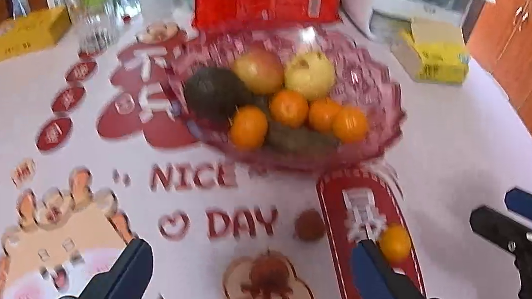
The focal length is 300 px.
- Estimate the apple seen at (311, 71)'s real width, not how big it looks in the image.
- Roughly 0.062 m
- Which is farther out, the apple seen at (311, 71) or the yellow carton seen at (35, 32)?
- The yellow carton
